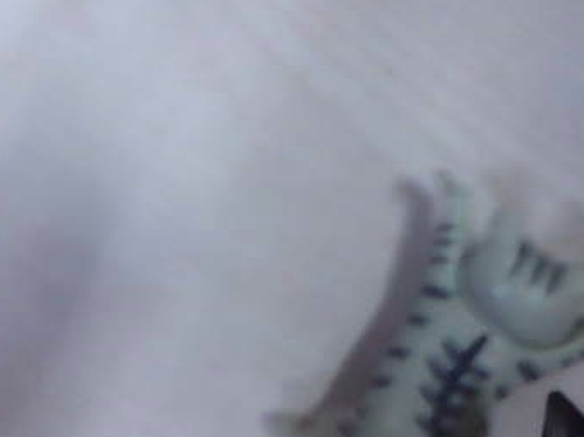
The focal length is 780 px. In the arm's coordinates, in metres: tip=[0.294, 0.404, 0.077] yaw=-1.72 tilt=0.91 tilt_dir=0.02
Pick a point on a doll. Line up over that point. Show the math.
Doll: at (464, 355)
Going straight down, the gripper lands at: (318, 402)
Offset right in the picture: about 0.025 m
Offset up in the picture: about 0.007 m
Picture right, in the arm's axes = (cos(yaw), sin(yaw)) = (cos(-1.72), sin(-1.72)) = (-0.149, -0.989)
Picture up, in the arm's axes = (-sin(yaw), cos(yaw)) = (0.989, -0.149)
Move = offset right * picture right + offset up * picture up = 0.025 * (-0.149, -0.989) + 0.007 * (0.989, -0.149) = (0.003, -0.026) m
New position = tip + move = (0.294, 0.404) + (0.003, -0.026) = (0.297, 0.378) m
Length of the move = sqrt(0.003^2 + (-0.026)^2) = 0.026 m
Lined up already (within 0.02 m)? 0.026 >= 0.02, so no
